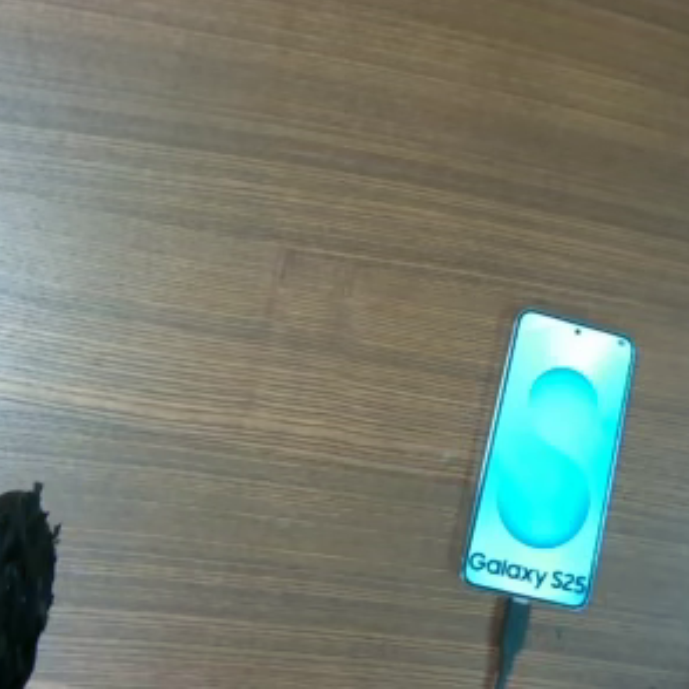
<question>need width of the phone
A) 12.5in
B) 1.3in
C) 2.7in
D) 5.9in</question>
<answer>C</answer>
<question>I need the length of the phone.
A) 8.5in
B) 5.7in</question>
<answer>B</answer>
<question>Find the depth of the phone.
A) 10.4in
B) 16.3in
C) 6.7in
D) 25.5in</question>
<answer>B</answer>
